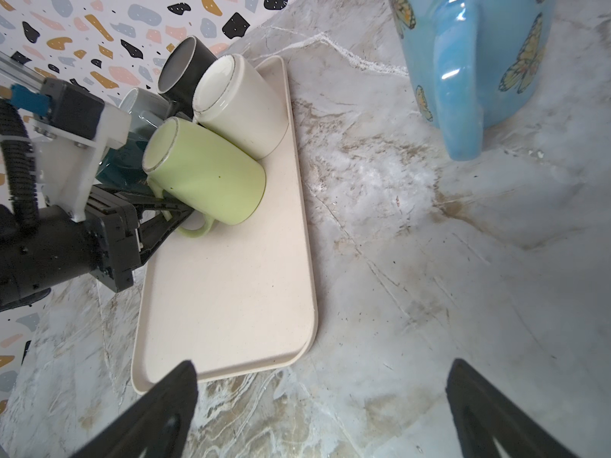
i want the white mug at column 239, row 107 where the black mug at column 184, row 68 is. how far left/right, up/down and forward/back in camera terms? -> Left: 7.3 cm, then up: 5.5 cm, then forward: 2.9 cm
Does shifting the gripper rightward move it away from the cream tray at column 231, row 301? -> Yes
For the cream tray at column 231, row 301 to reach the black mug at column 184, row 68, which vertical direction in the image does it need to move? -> Up
